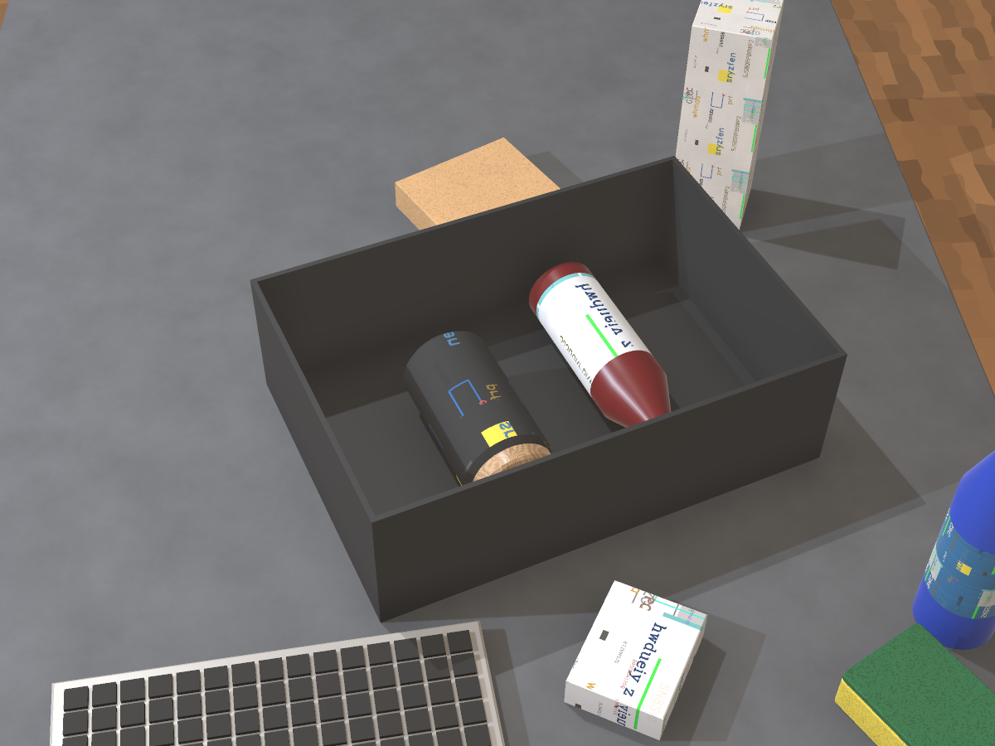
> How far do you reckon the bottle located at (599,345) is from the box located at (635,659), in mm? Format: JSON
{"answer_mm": 276}
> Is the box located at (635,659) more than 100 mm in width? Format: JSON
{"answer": false}
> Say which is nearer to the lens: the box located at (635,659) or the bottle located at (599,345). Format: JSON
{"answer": "box"}
